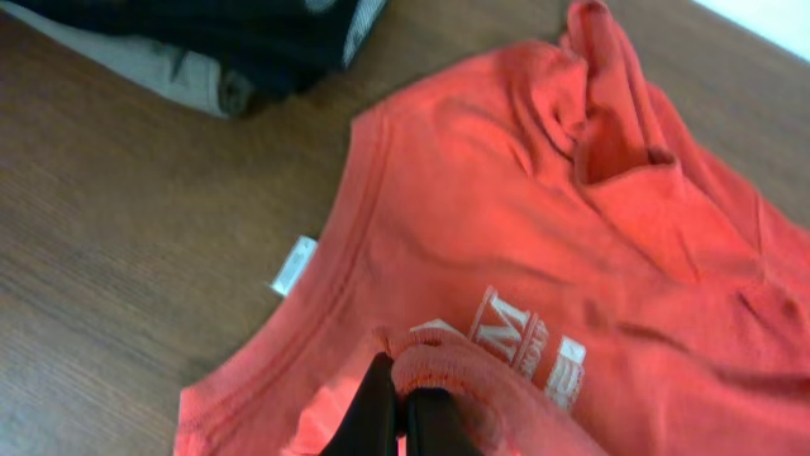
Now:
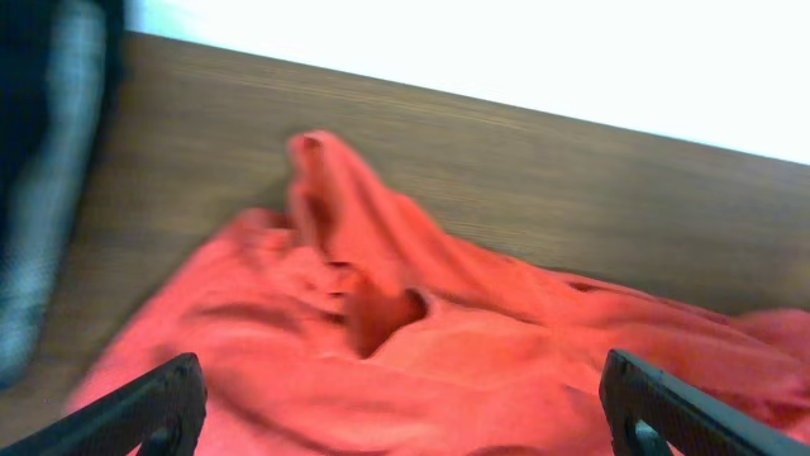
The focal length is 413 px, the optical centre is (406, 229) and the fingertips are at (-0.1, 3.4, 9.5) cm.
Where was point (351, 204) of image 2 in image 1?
[620, 60]
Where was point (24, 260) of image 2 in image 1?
[365, 4]
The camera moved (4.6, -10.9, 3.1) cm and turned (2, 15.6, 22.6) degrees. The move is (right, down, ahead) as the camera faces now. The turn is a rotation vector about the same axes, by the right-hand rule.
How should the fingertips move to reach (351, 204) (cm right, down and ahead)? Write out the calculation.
Match in image 1: (620, 60)
Lens distortion: small
Corrected for the turn = (620, 60) rotated by (-2, -15.6, -22.6) degrees = (424, 46)
Parallax in y = 46 - 204 = -158 px
Pixels from centre = 46 - 229 = -183 px
Depth = (focal length * move down - pixels from centre * move ahead) / parallax = (413 * (-10.9) - (-183) * 3.1) / (-158) = (-4501.7 - (-567.3)) / (-158) = -3934.4 / (-158) = 24.9 cm
Right of the camera = (x - centre x) * depth / focal length = (351 - 406) * 24.9 / 413 = -3.3 cm
Down from the camera = (y - centre y) * depth / focal length = (204 - 229) * 24.9 / 413 = -1.5 cm
Offset = (right, down, depth) - fingertips = (-3.3, -1.5, 24.9) - (-0.1, 3.4, 9.5) = (-3.2, -4.9, 15.4) cm
Between the fingers? no
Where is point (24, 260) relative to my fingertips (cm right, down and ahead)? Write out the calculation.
Match in image 1: (365, 4)
Lens distortion: small
Corrected for the turn = (365, 4) rotated by (-2, -15.6, -22.6) degrees = (160, 60)
Parallax in y = 60 - 260 = -200 px
Pixels from centre = 60 - 229 = -169 px
Depth = (focal length * move down - pixels from centre * move ahead) / parallax = (413 * (-10.9) - (-169) * 3.1) / (-200) = (-4501.7 - (-523.9)) / (-200) = -3977.8 / (-200) = 19.9 cm
Right of the camera ~ -18.7 cm
Down from the camera ~ 1.5 cm
Offset = (right, down, depth) - fingertips = (-18.7, 1.5, 19.9) - (-0.1, 3.4, 9.5) = (-18.6, -1.9, 10.4) cm
Between the fingers? no
